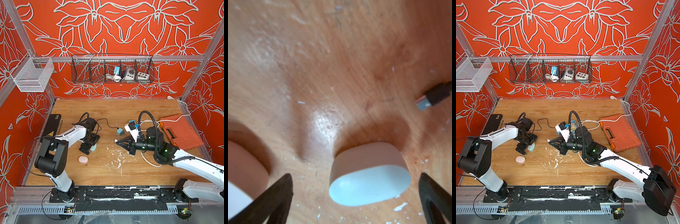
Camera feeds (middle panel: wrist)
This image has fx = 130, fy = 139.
(1) Where does the pale mint headset case at [369, 180] sit laterally compared with the fingertips in cm? A rough figure will do.
Solution: About 1 cm right, I think.
